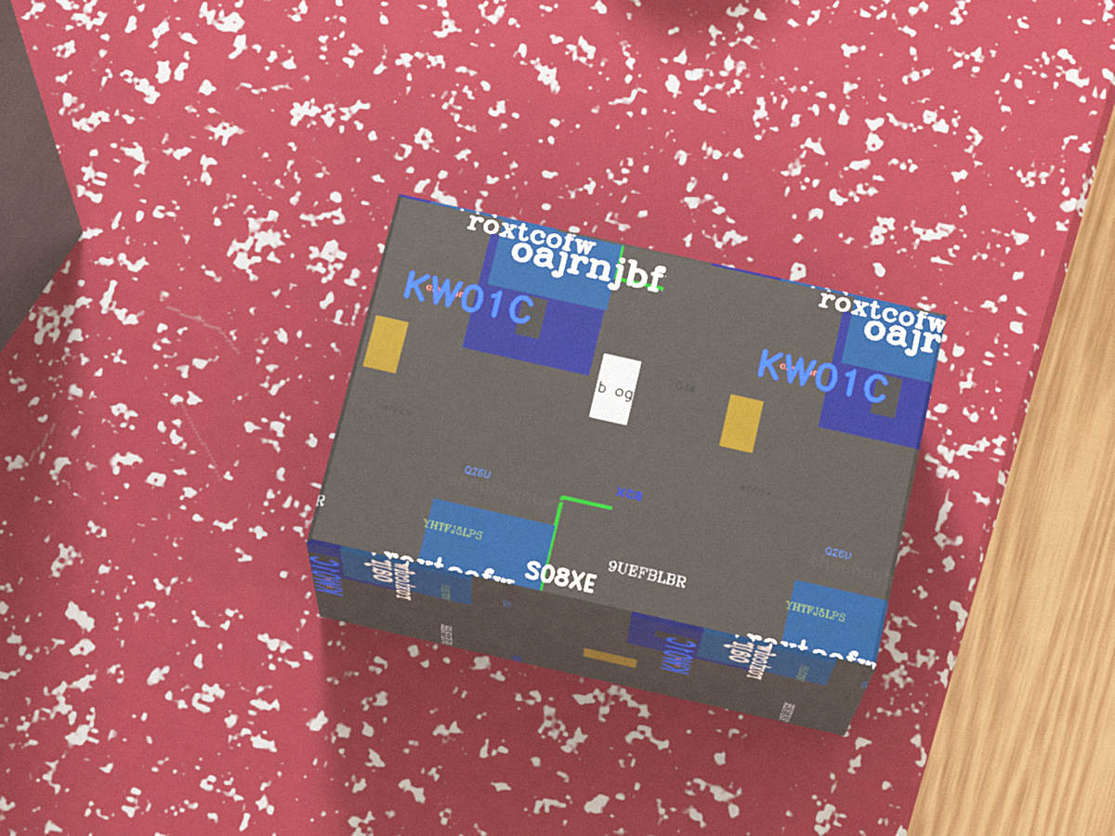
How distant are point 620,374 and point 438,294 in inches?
1.44

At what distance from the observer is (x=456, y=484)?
23.08 inches

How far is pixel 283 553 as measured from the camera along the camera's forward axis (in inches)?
25.03

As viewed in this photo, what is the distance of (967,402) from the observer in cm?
64.9

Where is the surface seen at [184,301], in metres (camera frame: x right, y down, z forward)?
(-0.074, -0.023, 0.652)

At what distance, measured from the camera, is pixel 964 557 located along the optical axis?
0.64 metres

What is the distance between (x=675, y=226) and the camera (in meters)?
0.66

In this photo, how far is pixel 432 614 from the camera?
61.0 cm

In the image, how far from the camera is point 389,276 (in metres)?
0.60

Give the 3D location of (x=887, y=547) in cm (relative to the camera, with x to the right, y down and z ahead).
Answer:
(5.9, 2.3, 58.4)

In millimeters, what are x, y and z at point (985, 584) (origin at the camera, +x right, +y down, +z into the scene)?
(189, 74, 1449)

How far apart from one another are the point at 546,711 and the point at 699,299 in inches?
3.44

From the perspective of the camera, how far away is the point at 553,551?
1.912 feet

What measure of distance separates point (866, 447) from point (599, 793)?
0.287ft

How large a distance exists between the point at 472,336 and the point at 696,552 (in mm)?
57

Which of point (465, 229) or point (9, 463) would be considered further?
point (9, 463)

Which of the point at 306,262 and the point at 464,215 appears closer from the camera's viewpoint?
the point at 464,215

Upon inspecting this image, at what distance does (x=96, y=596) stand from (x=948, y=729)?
0.84 metres

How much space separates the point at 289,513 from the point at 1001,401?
142 millimetres

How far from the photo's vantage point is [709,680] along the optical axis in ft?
2.00
